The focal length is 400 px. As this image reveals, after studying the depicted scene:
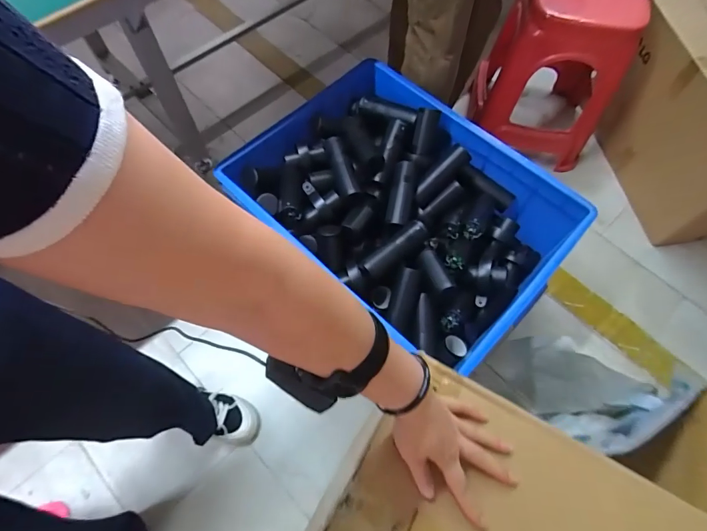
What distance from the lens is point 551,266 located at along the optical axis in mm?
834

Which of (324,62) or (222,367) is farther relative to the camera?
(324,62)

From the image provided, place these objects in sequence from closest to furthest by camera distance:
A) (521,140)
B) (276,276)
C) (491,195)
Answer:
(276,276) → (491,195) → (521,140)

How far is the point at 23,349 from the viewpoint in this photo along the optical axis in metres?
0.452

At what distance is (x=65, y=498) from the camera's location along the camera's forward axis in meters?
0.970

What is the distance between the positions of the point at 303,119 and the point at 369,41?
2.806ft

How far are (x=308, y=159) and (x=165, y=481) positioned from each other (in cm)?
87.3

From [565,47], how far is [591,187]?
56.3cm

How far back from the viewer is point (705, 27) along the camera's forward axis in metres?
1.276

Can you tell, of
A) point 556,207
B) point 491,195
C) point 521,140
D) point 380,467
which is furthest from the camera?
point 521,140

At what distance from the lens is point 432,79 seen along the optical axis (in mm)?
1097

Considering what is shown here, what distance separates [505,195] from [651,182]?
26.13 inches

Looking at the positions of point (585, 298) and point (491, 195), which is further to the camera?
point (585, 298)

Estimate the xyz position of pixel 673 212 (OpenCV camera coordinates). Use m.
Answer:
(1.042, -0.173, 1.300)

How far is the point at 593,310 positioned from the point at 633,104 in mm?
706

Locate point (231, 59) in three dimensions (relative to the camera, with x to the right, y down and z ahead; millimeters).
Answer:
(-479, -809, 1569)

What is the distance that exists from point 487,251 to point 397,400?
70.3 cm

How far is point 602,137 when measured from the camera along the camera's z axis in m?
1.453

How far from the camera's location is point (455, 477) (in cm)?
40.6

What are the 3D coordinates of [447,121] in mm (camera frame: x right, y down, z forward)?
(238, -365, 1013)

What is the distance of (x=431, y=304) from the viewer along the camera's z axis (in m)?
0.869

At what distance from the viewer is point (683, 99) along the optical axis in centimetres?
116.7

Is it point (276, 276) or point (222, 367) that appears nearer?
point (276, 276)
